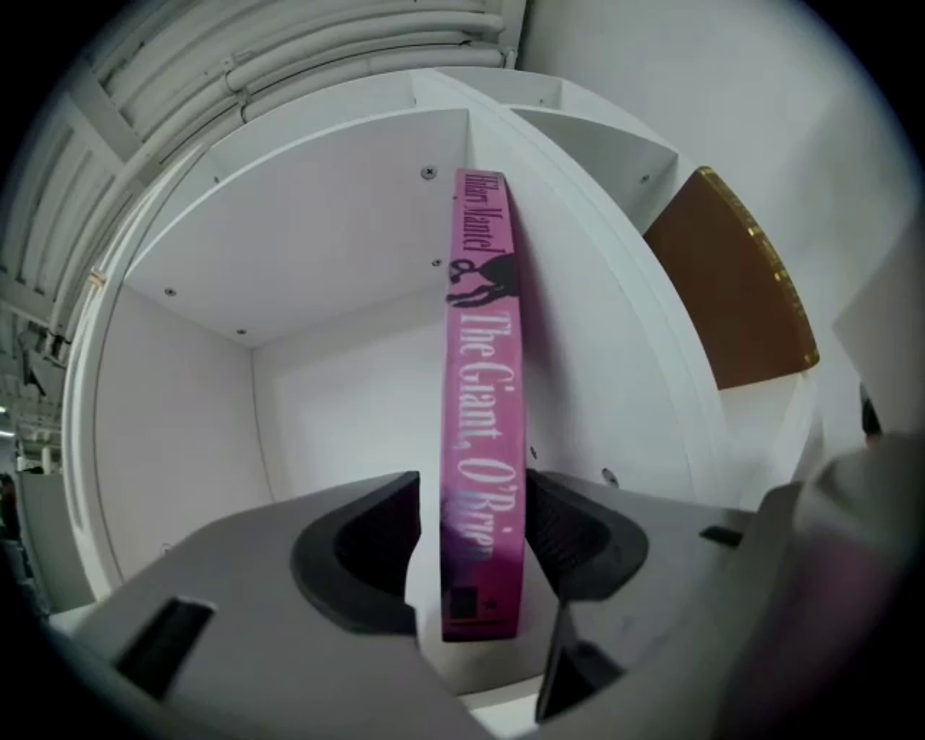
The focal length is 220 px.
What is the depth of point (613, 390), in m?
0.086
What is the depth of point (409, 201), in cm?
18.0
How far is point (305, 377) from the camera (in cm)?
28.5
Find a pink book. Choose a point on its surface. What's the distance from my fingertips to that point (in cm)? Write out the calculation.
Where the fingertips would meet: at (480, 467), depth ≈ 11.0 cm
Pink book: at (483, 419), depth ≈ 7.7 cm
Forward = object depth - fingertip depth = 7.7 - 11.0 = -3.3 cm
Right of the fingertips ≈ -0.2 cm
Down from the fingertips ≈ -3.5 cm
Total distance = sqrt(forward^2 + right^2 + down^2) = sqrt((-3.3)^2 + (-0.2)^2 + (-3.5)^2) = 4.8 cm
